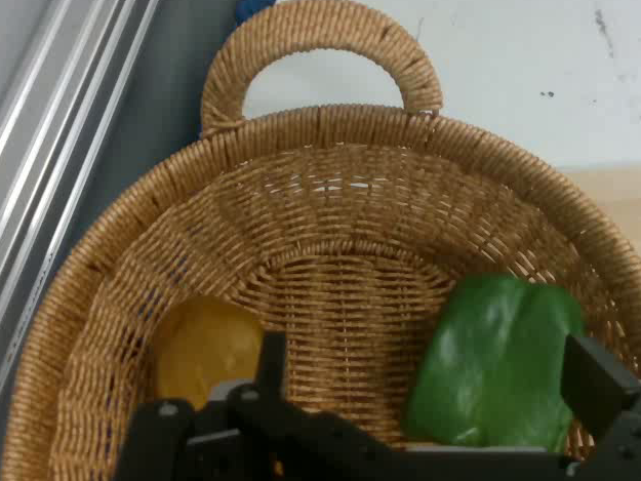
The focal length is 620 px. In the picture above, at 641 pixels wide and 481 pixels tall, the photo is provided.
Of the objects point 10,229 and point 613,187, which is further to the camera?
point 10,229

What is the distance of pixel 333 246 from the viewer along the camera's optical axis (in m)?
0.336

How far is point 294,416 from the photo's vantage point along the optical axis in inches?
4.73

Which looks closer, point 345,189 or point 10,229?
point 345,189

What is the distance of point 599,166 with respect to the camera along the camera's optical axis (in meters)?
0.368

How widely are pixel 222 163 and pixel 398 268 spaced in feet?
0.355

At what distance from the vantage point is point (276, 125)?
29.1 cm

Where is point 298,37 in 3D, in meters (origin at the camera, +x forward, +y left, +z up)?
(0.255, 0.009, 0.083)

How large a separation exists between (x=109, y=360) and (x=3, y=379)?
0.179m

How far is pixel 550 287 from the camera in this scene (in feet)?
0.857

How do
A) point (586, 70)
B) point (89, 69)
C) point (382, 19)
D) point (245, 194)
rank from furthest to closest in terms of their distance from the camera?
point (89, 69)
point (586, 70)
point (245, 194)
point (382, 19)

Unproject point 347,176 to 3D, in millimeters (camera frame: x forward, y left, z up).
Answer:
(317, -14, 33)

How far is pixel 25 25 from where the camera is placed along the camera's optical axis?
0.499m

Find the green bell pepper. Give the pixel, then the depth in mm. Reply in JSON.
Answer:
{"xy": [496, 361], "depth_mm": 247}

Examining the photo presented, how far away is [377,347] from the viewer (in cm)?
31.6

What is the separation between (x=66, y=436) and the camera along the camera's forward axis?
267mm

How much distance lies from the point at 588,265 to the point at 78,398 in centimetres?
22.9

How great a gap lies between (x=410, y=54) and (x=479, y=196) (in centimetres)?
7.7
